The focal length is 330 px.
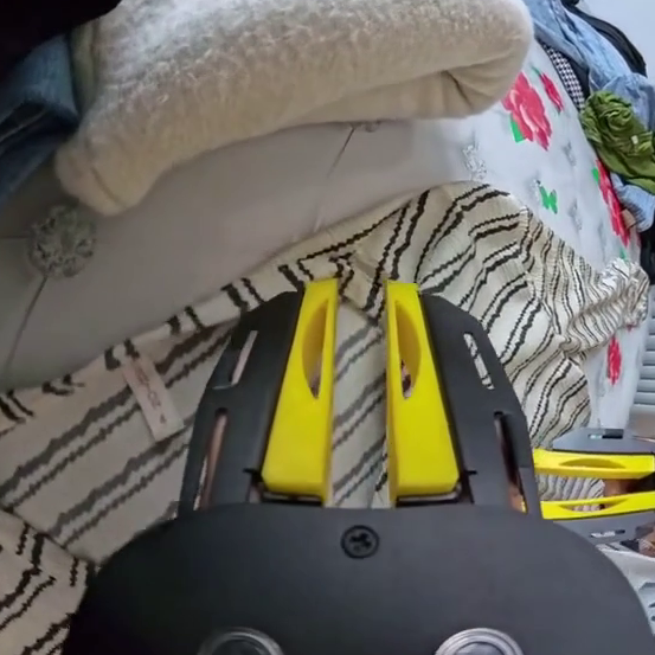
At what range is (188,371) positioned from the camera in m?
0.152

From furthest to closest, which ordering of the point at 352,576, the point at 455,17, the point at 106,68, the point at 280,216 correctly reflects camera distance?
the point at 280,216, the point at 455,17, the point at 106,68, the point at 352,576

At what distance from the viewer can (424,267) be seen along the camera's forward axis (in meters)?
0.205

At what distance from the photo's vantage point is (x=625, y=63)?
0.402 metres

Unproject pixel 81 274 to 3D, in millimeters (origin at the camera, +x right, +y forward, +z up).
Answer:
(-115, 131, 20)

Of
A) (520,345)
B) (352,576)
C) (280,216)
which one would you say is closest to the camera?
(352,576)

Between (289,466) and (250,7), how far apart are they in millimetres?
136

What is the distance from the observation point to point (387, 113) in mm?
184

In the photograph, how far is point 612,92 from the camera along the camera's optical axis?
402 mm

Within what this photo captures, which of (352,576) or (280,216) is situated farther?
(280,216)

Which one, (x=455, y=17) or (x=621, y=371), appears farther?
(x=621, y=371)

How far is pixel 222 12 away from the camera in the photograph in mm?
76

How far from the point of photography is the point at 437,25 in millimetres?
97

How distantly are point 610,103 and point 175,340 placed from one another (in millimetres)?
811

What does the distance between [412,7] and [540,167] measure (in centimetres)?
33.5

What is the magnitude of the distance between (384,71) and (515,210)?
18.7 centimetres

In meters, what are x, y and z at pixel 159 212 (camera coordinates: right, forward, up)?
(-0.084, 0.146, 0.053)

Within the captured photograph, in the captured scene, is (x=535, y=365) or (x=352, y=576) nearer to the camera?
(x=352, y=576)

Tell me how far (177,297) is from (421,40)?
158 millimetres

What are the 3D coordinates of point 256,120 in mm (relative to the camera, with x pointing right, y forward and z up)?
(-28, 106, 75)

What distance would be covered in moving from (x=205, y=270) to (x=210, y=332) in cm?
3.0

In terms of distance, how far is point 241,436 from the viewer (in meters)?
0.074

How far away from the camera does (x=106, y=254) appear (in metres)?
0.136
